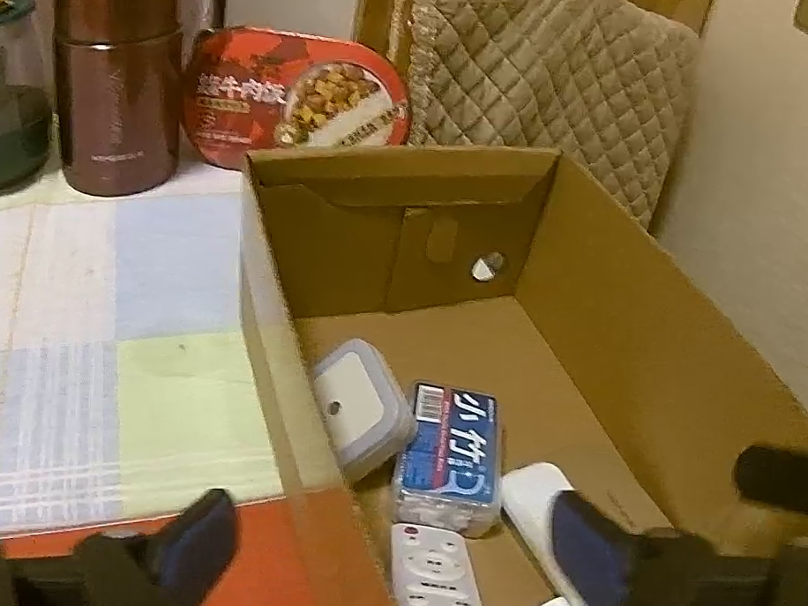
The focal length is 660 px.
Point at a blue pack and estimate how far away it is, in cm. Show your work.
Position in the image: (449, 460)
Edge pixels: (403, 449), (498, 470)
Apparent size = sqrt((498 - 403)**2 + (470 - 449)**2) = 97 px
Actual size ~ 5.1 cm
Distance = focal length * actual size / apparent size = 660 * 5.1 / 97 = 34.7 cm
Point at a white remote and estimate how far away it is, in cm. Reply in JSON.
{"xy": [441, 599], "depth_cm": 28.1}
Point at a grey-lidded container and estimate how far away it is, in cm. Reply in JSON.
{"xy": [359, 402], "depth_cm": 33.7}
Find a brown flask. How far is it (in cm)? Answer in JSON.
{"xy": [118, 74], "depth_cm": 45.9}
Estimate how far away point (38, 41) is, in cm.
45.7
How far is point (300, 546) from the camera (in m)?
0.315
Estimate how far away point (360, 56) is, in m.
0.527
